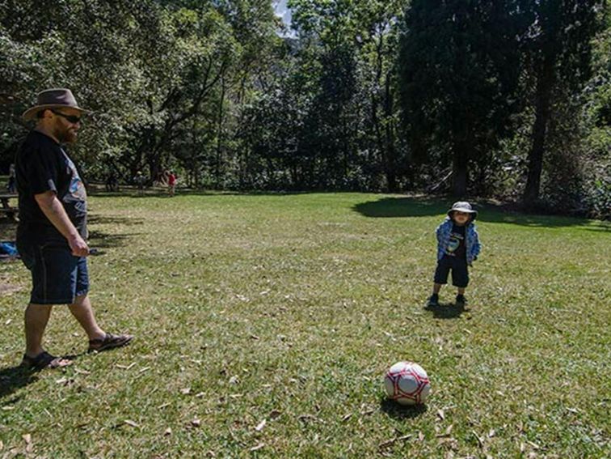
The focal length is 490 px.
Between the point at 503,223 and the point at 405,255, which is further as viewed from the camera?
the point at 503,223

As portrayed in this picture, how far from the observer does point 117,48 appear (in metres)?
10.7

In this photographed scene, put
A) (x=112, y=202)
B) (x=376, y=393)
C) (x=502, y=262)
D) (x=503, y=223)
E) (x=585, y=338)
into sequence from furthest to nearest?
(x=112, y=202) → (x=503, y=223) → (x=502, y=262) → (x=585, y=338) → (x=376, y=393)

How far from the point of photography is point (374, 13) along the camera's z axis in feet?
98.3

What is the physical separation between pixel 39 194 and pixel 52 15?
864 centimetres

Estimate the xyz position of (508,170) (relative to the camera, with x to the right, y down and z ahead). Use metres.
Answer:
(10.03, -2.91, 24.27)

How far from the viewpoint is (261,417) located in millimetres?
3180

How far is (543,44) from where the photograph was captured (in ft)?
66.1

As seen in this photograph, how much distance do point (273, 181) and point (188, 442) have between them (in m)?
29.8

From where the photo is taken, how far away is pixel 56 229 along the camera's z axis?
350 centimetres

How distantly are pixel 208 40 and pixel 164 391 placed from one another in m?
25.7

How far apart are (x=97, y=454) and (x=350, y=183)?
93.8 feet

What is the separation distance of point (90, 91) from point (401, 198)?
16.8 metres

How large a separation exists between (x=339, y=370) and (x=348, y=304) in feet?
6.42

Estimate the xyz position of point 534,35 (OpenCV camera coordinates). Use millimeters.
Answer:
(9680, -8195, 20766)

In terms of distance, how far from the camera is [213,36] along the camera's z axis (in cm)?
2789

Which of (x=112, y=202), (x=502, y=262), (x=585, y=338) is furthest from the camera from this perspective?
(x=112, y=202)

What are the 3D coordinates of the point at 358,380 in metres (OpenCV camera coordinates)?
(0.40, 1.14, 3.72)

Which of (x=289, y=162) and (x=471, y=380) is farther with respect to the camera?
(x=289, y=162)

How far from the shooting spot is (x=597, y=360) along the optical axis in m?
4.14

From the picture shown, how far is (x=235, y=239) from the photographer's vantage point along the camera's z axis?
1117 centimetres

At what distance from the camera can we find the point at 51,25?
10281 millimetres

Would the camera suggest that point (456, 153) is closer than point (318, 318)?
No
